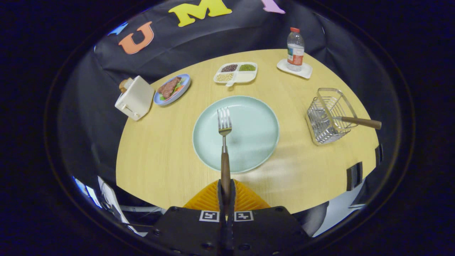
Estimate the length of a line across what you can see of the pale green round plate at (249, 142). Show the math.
True size ≈ 20.0 cm
Edge pixels: (192, 134), (279, 134)
Size in the image = 279 − 192 = 87 px
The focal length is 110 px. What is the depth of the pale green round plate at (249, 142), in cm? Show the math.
Distance from the camera = focal length × true size ÷ size in the image = 110 × 20.0 ÷ 87 = 25.3 cm
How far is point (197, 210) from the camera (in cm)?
6.2
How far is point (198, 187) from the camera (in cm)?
22.0
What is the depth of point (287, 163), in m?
0.209
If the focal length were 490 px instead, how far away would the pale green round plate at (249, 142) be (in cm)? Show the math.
Distance from the camera = focal length × true size ÷ size in the image = 490 × 20.0 ÷ 87 = 112.6 cm
